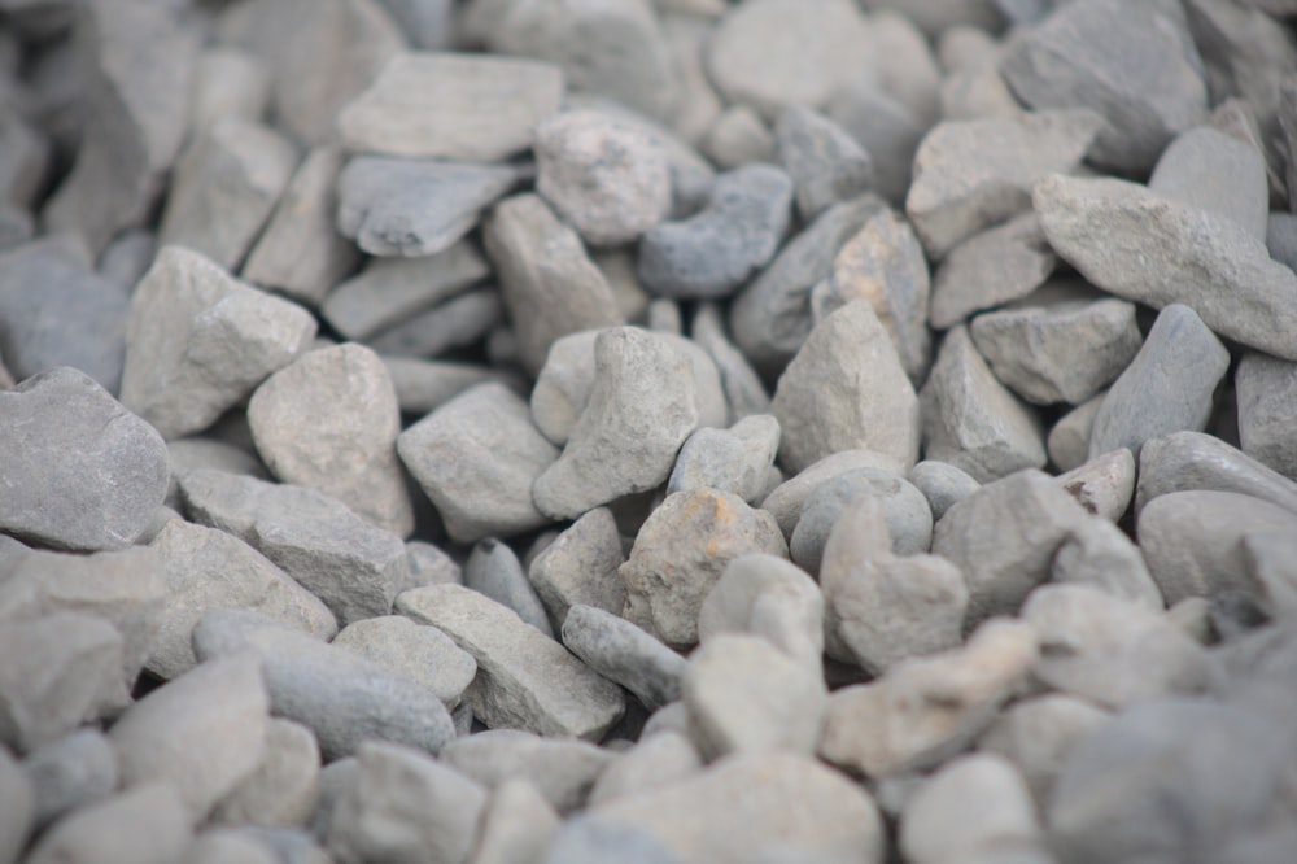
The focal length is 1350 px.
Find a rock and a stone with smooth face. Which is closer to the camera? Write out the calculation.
Rock: at (328, 685), depth ≈ 18.6 cm
Stone with smooth face: at (452, 107), depth ≈ 27.3 cm
Comparison: 18.6 < 27.3
Closer: rock
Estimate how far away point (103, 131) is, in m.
0.294
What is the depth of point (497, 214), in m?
0.259
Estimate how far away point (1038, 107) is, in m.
0.266
